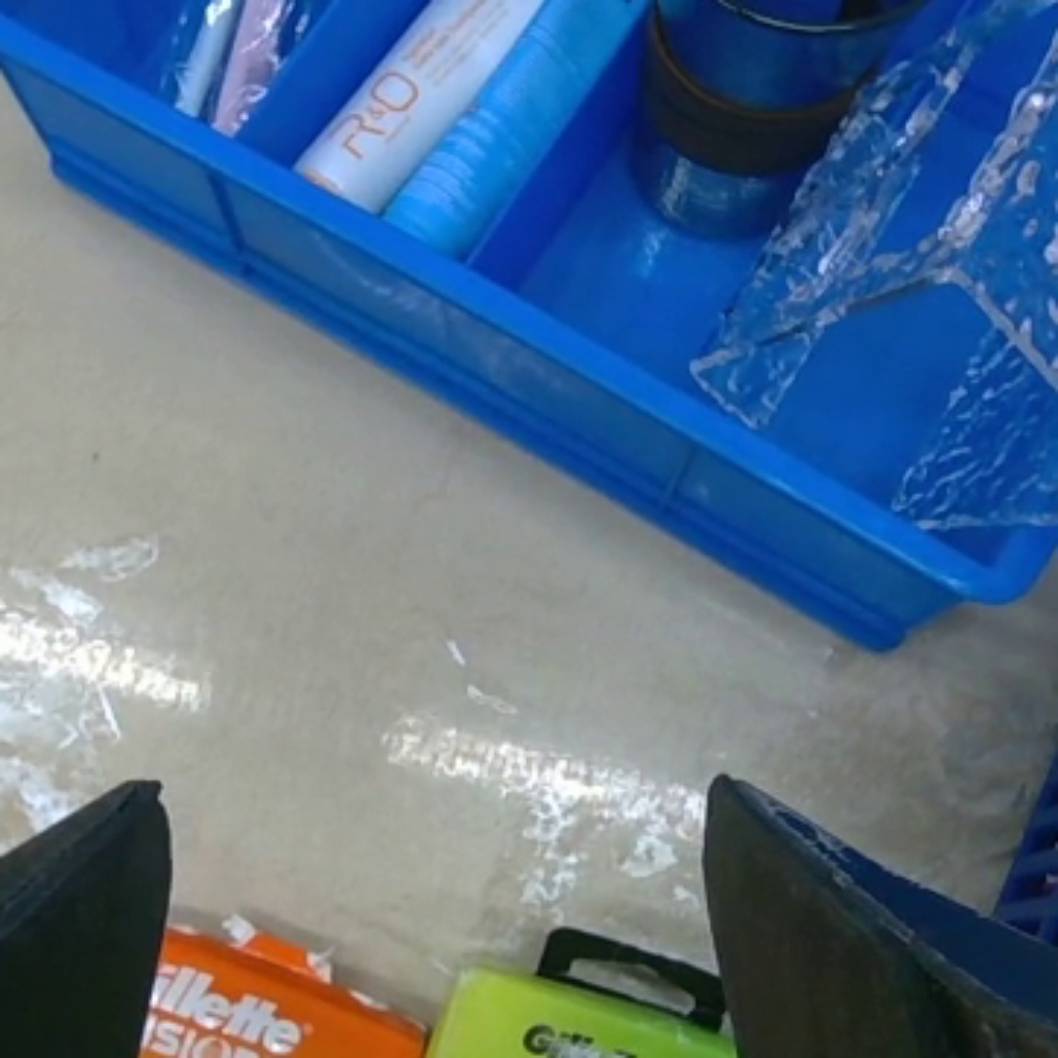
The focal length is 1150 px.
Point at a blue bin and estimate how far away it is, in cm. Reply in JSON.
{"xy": [568, 334], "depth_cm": 29.9}
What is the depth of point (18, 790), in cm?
36.7
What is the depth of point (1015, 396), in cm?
31.4
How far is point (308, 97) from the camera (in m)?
0.366
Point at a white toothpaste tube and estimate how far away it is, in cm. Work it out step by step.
Position in the image: (474, 18)
Edges: (403, 33), (478, 94)
Apparent span = sqrt((478 - 403)**2 + (94 - 33)**2) = 97 px
Real span ~ 3.3 cm
Distance from the camera = focal length * real span / apparent span = 1150 * 3.3 / 97 = 39.1 cm
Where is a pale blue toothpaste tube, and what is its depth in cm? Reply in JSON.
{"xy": [580, 27], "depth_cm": 38.5}
